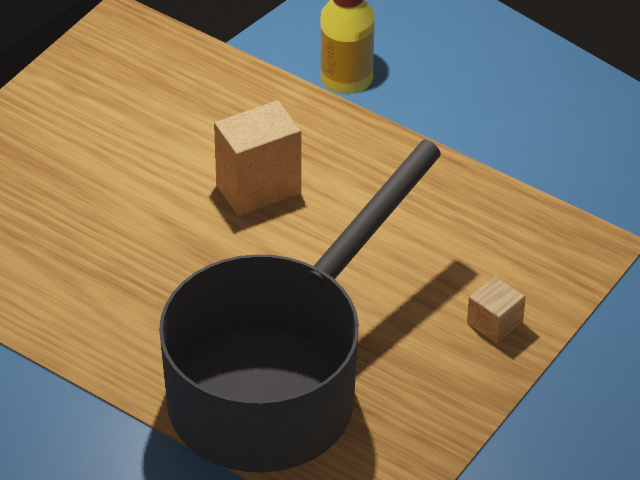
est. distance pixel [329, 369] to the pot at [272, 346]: 0.2 feet
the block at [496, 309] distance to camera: 7.0 feet
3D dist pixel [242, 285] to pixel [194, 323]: 0.2 feet
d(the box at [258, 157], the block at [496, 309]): 0.9 feet
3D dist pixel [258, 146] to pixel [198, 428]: 1.0 feet
